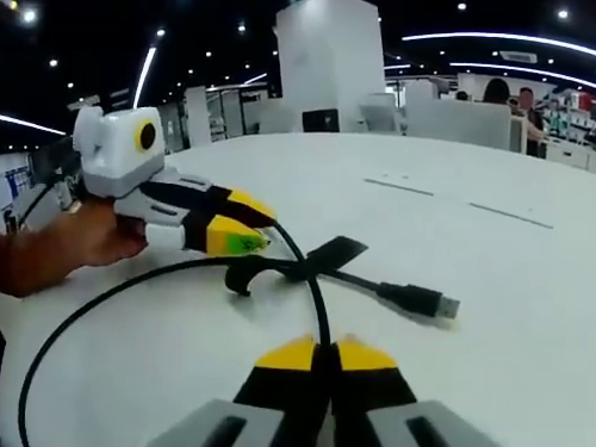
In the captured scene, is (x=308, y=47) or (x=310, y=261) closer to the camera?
(x=310, y=261)

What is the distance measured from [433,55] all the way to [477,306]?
6916 millimetres

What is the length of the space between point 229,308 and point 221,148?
1.09m

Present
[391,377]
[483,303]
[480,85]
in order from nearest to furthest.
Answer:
[391,377] → [483,303] → [480,85]

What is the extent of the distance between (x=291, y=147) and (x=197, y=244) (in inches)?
27.67

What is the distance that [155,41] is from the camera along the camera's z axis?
9.039ft

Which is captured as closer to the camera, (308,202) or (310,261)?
(310,261)

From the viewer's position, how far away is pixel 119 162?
0.511ft

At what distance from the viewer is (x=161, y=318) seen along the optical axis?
16.0 cm

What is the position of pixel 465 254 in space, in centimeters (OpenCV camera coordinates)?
(14.2, 2.8, 17.9)

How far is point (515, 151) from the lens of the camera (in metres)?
1.14

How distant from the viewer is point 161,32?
2459 millimetres

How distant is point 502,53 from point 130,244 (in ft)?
23.17

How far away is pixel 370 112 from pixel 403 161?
2.24 meters

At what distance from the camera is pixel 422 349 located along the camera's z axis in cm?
11.3

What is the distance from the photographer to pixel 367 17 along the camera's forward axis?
2384mm

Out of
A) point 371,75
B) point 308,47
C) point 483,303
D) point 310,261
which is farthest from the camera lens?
point 371,75

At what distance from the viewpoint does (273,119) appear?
3.35m

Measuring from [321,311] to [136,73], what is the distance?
5.90 meters

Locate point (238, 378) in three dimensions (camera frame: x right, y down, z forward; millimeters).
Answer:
(-34, 83, 114)

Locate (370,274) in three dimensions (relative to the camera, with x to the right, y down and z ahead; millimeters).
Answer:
(54, 39, 181)

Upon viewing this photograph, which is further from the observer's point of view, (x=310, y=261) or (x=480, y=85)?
(x=480, y=85)

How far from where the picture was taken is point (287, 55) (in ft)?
9.06
